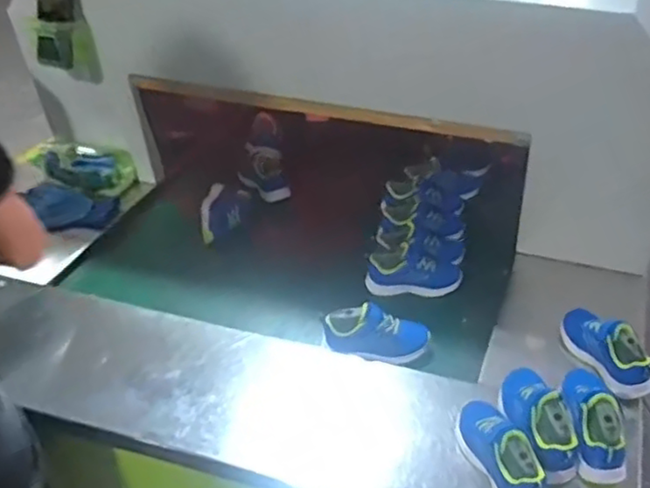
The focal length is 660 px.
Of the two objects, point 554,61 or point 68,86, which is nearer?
point 554,61

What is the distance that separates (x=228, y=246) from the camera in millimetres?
1344

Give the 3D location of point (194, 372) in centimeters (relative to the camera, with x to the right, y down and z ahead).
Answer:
(-19.2, 19.8, 104.3)

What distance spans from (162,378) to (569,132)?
0.758m

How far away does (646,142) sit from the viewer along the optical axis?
1.032 meters

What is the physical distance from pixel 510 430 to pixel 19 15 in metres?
1.172

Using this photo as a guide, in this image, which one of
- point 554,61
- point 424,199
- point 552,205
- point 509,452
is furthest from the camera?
point 424,199

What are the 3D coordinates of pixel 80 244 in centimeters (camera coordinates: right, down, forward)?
(-46.1, 0.4, 135.7)

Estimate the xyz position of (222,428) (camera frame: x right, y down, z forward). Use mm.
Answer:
(-139, 262, 957)

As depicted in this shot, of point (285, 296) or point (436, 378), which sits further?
point (285, 296)

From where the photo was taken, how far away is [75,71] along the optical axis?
135.7 cm

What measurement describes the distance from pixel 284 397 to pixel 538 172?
1.905 ft

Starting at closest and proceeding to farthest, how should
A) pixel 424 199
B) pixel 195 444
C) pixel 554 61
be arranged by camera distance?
1. pixel 195 444
2. pixel 554 61
3. pixel 424 199

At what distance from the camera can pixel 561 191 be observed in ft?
3.749

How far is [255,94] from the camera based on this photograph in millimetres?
1330

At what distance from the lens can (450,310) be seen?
45.43 inches

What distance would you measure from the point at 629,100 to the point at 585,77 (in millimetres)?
78

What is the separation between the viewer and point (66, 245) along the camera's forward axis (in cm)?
133.7

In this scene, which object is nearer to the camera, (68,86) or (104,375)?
(104,375)

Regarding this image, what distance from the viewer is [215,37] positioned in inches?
50.41

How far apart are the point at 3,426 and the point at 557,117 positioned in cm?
92.9

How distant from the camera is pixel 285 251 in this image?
1.297m

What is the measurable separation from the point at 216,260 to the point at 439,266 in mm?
432
